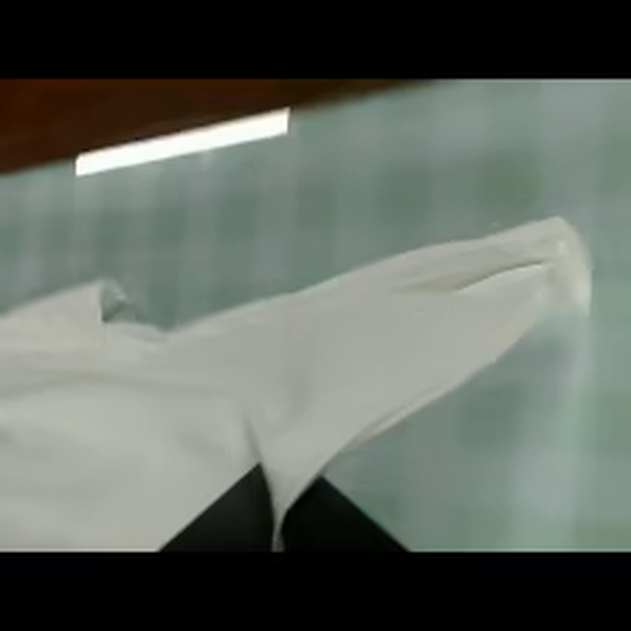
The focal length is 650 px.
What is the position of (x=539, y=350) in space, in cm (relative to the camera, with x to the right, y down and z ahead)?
(19.0, 0.0, 46.2)

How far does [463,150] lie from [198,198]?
0.820ft

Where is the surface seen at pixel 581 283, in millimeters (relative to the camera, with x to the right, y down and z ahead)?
(215, -47, 452)

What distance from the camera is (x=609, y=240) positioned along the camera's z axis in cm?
44.2

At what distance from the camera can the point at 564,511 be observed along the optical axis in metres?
0.44

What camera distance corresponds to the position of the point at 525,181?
471mm

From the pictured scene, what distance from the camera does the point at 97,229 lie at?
2.210 feet

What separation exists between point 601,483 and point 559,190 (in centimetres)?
20.5

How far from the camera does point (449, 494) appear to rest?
0.48 metres

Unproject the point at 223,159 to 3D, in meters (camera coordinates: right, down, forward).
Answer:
(-0.047, -0.180, 0.606)

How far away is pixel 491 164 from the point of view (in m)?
0.48

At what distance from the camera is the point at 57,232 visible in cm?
69.9

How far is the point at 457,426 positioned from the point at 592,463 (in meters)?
0.09

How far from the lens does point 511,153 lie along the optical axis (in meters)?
0.48

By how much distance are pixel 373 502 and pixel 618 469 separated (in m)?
0.17

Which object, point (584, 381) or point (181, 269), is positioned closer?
point (584, 381)

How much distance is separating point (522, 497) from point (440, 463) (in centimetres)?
6.1

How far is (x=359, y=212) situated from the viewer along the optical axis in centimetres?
53.5

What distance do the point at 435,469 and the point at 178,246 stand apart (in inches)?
12.48

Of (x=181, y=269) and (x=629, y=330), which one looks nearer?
(x=629, y=330)
